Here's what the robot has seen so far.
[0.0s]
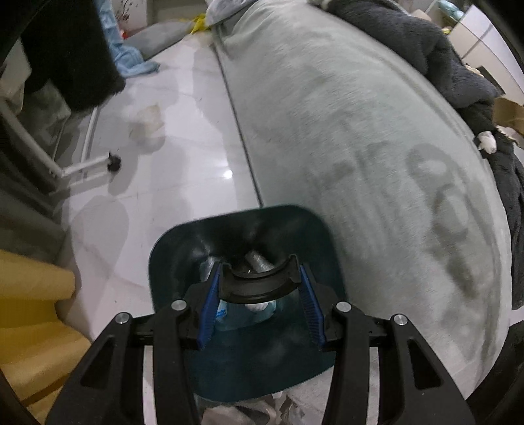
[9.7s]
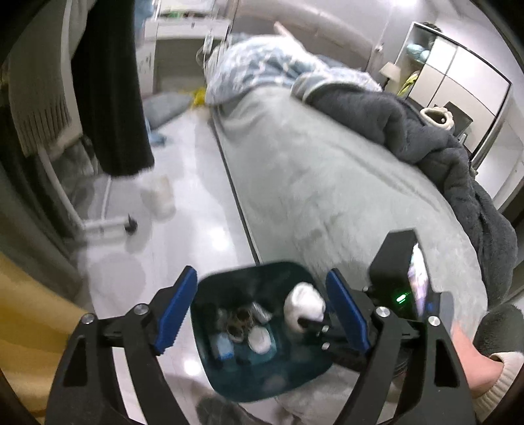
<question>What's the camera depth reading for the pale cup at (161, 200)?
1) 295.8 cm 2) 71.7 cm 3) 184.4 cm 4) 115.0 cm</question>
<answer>2) 71.7 cm</answer>
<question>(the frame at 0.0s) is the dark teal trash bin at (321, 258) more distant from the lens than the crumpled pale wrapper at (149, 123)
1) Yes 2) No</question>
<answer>2) No</answer>
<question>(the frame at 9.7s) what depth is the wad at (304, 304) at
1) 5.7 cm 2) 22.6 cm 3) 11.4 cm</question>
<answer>2) 22.6 cm</answer>
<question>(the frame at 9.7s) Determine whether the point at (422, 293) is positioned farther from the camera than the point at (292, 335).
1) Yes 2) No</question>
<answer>2) No</answer>
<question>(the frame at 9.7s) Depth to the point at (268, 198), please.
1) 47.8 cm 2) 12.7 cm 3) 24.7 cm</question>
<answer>1) 47.8 cm</answer>
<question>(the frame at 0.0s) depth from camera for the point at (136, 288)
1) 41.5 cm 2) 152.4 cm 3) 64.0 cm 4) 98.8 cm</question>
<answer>1) 41.5 cm</answer>
